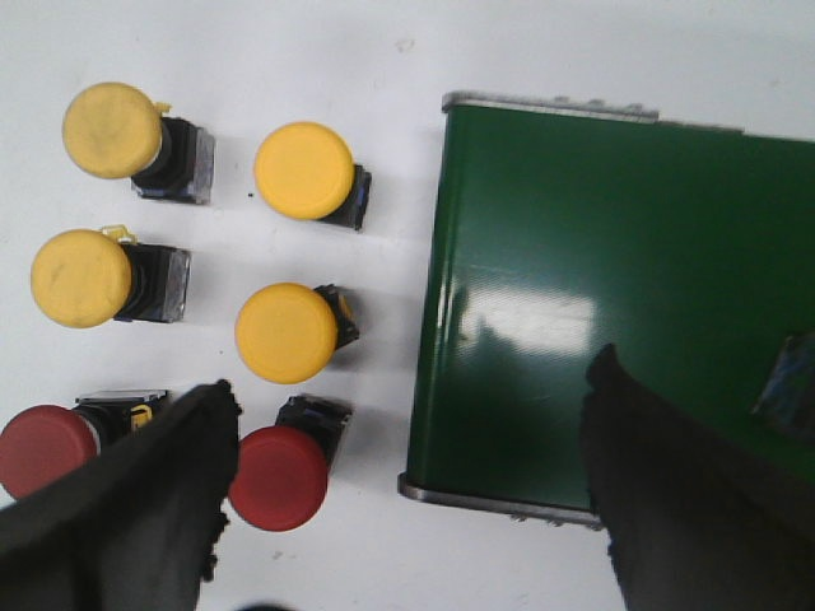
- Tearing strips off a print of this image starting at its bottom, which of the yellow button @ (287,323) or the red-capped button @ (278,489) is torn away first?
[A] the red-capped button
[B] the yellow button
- [A]
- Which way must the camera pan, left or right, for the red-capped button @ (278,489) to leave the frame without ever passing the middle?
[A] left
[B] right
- [B]
